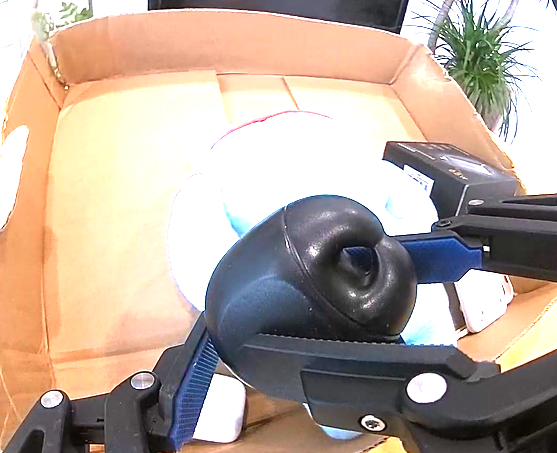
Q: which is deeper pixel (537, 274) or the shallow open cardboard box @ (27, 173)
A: the shallow open cardboard box @ (27, 173)
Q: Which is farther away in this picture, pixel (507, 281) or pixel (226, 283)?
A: pixel (507, 281)
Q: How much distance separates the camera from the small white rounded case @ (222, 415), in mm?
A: 170mm
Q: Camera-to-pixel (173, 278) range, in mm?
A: 219mm
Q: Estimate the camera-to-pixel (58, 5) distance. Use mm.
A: 821mm
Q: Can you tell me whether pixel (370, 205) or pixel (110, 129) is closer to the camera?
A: pixel (370, 205)
